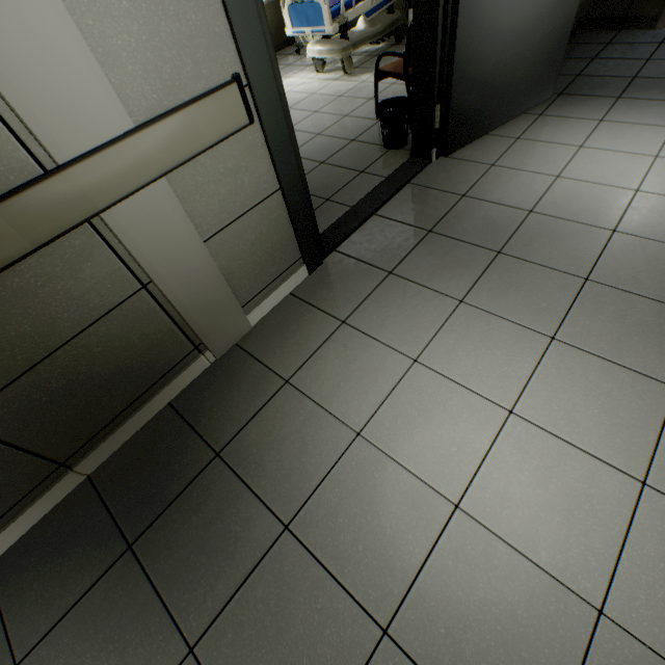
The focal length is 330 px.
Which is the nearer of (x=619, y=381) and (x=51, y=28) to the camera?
(x=51, y=28)

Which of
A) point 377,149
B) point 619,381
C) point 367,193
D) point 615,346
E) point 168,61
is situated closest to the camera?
point 168,61

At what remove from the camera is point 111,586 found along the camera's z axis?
1380 mm

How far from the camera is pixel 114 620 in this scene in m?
1.31

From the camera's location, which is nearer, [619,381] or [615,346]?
[619,381]

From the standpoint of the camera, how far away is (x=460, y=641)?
1.10 m

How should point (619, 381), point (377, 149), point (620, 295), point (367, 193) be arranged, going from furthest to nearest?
point (377, 149), point (367, 193), point (620, 295), point (619, 381)

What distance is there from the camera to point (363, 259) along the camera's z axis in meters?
2.35

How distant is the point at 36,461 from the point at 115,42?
1.71 metres

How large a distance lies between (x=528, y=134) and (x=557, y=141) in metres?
0.27

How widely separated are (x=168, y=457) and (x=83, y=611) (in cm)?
63

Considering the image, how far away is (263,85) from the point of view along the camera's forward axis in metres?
1.51

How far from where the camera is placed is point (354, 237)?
2523 mm

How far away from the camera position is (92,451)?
5.49 feet

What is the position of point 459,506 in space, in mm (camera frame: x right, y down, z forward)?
(512, 700, 1337)

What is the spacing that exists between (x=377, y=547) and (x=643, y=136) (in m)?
3.61

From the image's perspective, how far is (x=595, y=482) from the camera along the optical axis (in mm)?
1306

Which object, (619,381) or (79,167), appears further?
(619,381)

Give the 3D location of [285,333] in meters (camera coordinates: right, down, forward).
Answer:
(-0.29, 0.00, 2.06)

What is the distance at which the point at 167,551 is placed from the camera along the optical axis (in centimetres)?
142

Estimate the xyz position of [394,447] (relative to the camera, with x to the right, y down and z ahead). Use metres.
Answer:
(0.28, 0.53, 1.52)

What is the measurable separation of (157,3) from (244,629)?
223 cm

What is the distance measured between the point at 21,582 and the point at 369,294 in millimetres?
2189
